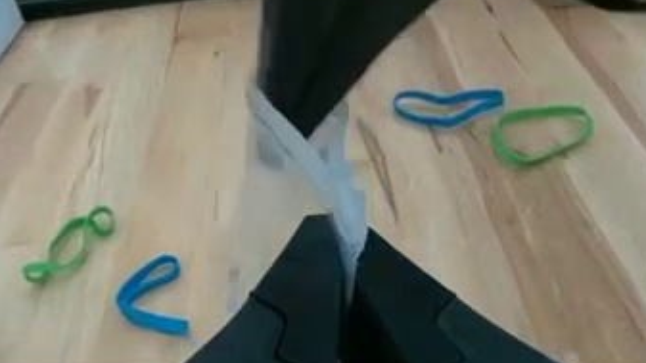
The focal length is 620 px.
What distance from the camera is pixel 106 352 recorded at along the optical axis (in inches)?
11.83

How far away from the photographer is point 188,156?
412 mm

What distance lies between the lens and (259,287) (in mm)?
78

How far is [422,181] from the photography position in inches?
14.72

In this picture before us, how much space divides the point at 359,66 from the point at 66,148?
338mm

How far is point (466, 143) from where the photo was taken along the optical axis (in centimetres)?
39.7

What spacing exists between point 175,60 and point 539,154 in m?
0.298

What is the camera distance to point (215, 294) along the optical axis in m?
0.322

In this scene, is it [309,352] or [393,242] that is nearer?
[309,352]

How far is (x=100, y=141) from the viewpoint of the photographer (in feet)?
1.427

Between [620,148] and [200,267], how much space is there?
25.6 cm

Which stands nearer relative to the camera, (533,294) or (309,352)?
(309,352)

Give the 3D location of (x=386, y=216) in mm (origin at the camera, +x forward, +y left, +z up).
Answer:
(356, -35, -19)

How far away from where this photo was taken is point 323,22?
148 mm

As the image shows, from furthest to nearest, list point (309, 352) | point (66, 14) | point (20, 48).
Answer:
1. point (66, 14)
2. point (20, 48)
3. point (309, 352)

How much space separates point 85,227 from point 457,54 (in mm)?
296

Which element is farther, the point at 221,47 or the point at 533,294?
the point at 221,47

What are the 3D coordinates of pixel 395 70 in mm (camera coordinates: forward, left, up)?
(469, -54, 84)

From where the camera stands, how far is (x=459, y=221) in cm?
34.8

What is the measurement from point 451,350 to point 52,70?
53.2 cm

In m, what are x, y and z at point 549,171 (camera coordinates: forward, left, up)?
(0.370, -0.130, 0.006)

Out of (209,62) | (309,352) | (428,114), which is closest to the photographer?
(309,352)

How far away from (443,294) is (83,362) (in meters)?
0.266
